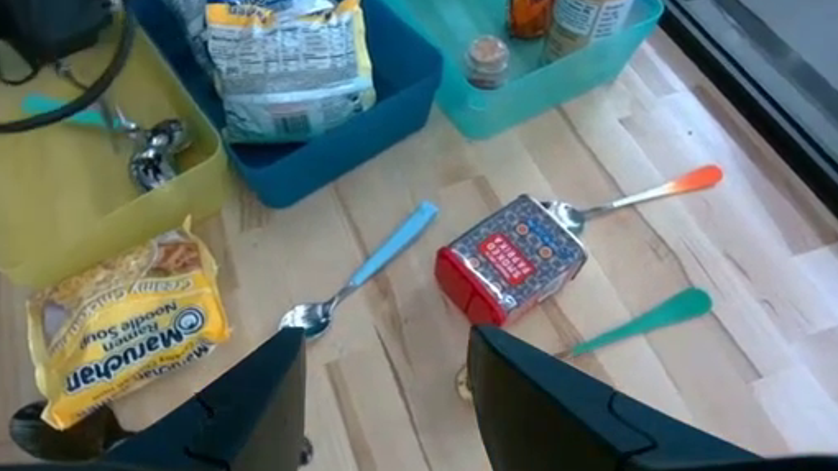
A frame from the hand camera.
Edge to edge, the yellow noodle packet at (x=128, y=319) spans 5.2 in.
From the lens, the yellow noodle packet at (x=128, y=319) is about 14.3 in away.
The distance between the lens and the spoon at (x=403, y=237) is 16.2 in.
